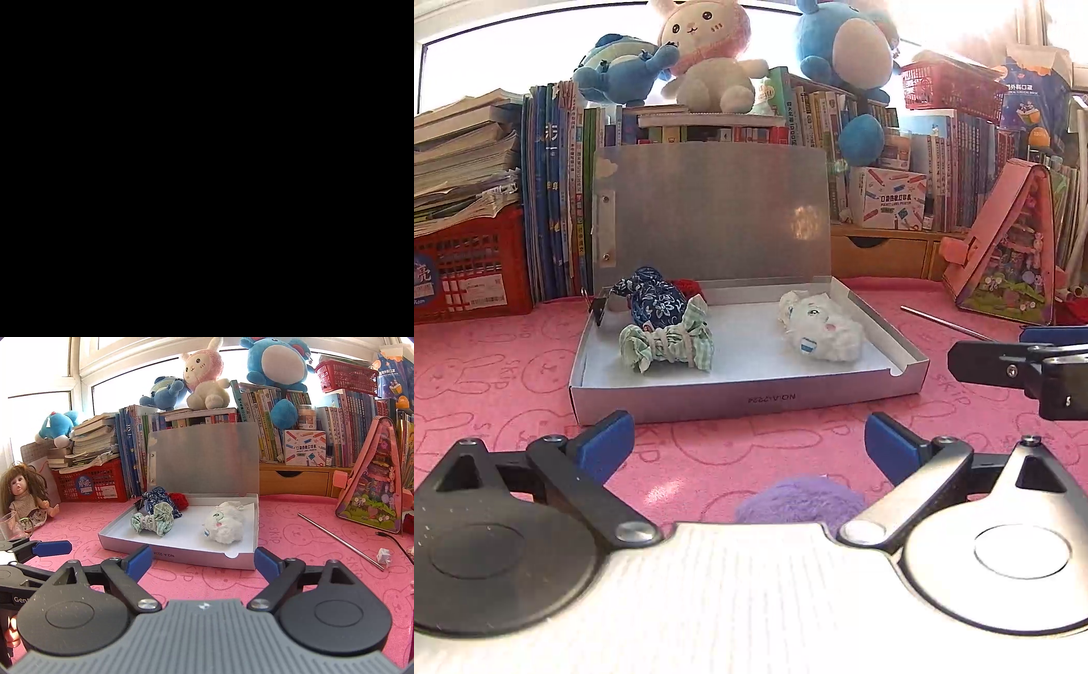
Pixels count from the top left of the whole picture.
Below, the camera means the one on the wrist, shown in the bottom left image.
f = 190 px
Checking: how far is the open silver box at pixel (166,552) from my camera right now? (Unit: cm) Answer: 29.9 centimeters
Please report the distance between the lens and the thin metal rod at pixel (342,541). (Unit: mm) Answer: 294 millimeters
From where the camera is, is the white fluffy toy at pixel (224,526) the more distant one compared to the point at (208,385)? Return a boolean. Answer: false
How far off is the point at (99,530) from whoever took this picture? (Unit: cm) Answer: 42.4 centimeters
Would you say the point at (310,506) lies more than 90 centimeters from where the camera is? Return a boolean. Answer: false
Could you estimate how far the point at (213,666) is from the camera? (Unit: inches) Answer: 1.3 inches
